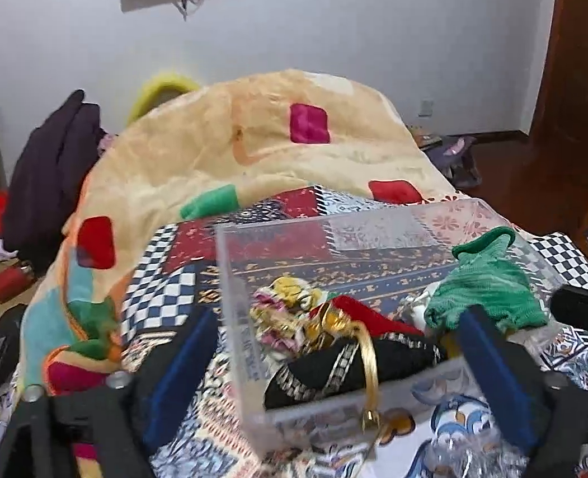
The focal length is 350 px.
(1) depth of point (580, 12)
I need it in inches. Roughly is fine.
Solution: ~43 inches.
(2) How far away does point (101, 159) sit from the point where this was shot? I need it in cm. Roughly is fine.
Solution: ~64 centimeters.
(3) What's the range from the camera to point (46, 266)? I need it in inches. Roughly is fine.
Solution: ~25 inches.
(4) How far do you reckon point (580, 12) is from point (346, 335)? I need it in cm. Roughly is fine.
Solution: ~223 centimeters.
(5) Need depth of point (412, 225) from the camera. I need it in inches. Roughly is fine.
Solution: ~12 inches.
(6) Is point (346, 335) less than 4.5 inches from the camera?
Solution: No.
